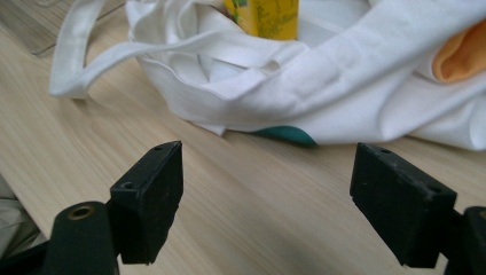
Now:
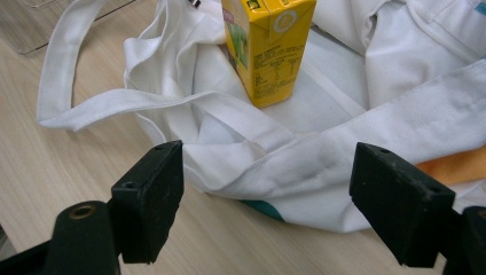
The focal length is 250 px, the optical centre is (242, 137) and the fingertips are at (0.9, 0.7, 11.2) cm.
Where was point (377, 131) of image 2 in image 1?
[395, 16]
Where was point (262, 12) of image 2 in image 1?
out of view
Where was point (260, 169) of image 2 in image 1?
[277, 81]
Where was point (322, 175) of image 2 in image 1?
[345, 77]
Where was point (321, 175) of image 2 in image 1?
[344, 78]
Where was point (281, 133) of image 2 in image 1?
[293, 46]
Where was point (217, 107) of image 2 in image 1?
[223, 50]
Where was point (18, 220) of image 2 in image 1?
[37, 193]
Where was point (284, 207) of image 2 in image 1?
[311, 125]
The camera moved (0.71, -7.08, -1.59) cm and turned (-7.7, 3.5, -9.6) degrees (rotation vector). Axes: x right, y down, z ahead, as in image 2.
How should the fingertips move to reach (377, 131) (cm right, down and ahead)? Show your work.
Match in image 1: (395, 16)
Lens distortion: small
Corrected for the turn = (395, 16) rotated by (7.7, -3.5, 9.6) degrees = (406, 5)
Disparity in y = 5 - 131 = -126 px
Pixels from centre = 5 - 137 = -132 px
Depth = (focal length * move down - pixels from centre * move ahead) / disparity = (250 * (-7.08) - (-132) * (-1.59)) / (-126) = (-1770 - 209.88) / (-126) = -1979.88 / (-126) = 15.7 cm
Right of the camera = (x - centre x) * depth / focal length = (377 - 242) * 15.7 / 250 = 8.5 cm
Down from the camera = (y - centre y) * depth / focal length = (131 - 137) * 15.7 / 250 = -0.4 cm
From the fingertips = (right, down, depth) - fingertips = (8.5, -0.4, 15.7) - (0.9, 0.7, 11.2) = (7.6, -1.1, 4.5) cm
If I closed now, would that point be between the fingertips? no
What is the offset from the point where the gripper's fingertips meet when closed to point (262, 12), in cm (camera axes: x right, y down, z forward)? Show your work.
Match in image 1: out of view, so can't triangulate
Depth ≈ 13.5 cm
Right of the camera = (x - centre x) * depth / focal length = (262 - 242) * 13.5 / 250 = 1.1 cm
Down from the camera = (y - centre y) * depth / focal length = (12 - 137) * 13.5 / 250 = -6.8 cm
From the fingertips = (right, down, depth) - fingertips = (1.1, -6.8, 13.5) - (0.9, 0.7, 11.2) = (0.2, -7.5, 2.3) cm
If I closed now, would that point be between the fingertips? no
